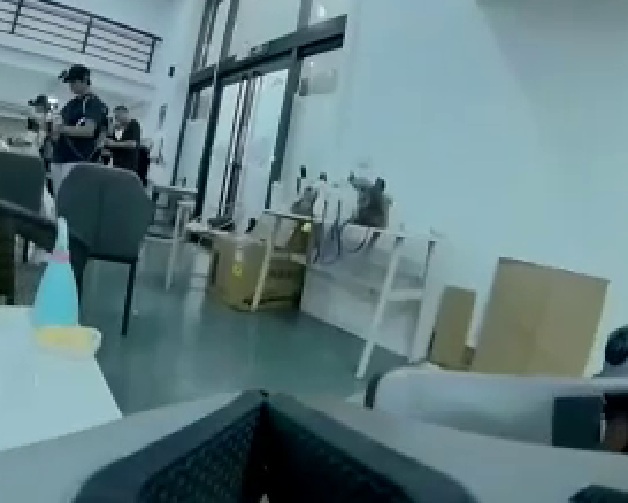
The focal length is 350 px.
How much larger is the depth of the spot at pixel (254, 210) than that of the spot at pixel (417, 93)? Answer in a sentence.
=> The distance from the camera to the spot at pixel (254, 210) minus the distance to the spot at pixel (417, 93) comes out to 1.54 m.
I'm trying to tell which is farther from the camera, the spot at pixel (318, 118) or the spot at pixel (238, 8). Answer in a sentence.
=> In terms of distance to the camera, between the spot at pixel (318, 118) and the spot at pixel (238, 8) the larger belongs to the spot at pixel (238, 8).
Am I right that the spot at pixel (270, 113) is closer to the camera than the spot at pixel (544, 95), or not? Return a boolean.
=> false
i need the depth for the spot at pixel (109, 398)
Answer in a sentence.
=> The distance between the lens and the spot at pixel (109, 398) is 0.40 m.
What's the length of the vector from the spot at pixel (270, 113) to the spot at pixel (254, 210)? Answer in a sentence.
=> Between the spot at pixel (270, 113) and the spot at pixel (254, 210), the distance is 1.13 m.
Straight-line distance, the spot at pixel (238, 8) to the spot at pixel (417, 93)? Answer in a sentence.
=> The straight-line distance between the spot at pixel (238, 8) and the spot at pixel (417, 93) is 3.63 m.
